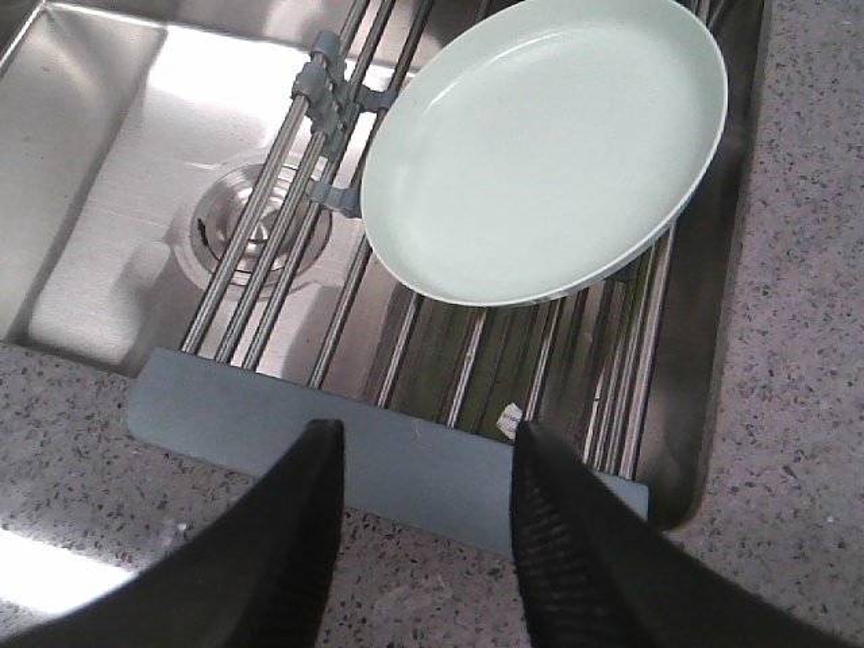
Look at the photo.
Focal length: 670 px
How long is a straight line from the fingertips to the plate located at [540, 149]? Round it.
About 26cm.
